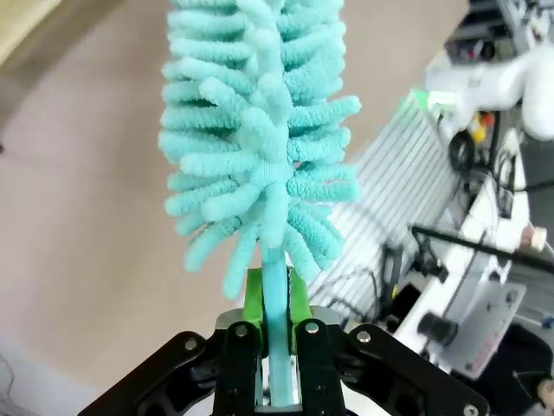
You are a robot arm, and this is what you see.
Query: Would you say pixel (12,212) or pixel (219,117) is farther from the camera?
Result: Pixel (12,212).
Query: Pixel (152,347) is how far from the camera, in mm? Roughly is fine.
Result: 407 millimeters.
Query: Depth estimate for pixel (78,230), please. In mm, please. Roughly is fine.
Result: 330 millimeters.
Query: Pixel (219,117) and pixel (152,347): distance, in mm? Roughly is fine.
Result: 418 millimeters.
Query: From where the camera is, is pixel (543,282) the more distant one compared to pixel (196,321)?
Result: Yep.
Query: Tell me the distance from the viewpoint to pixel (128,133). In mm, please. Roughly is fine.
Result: 338 millimeters.
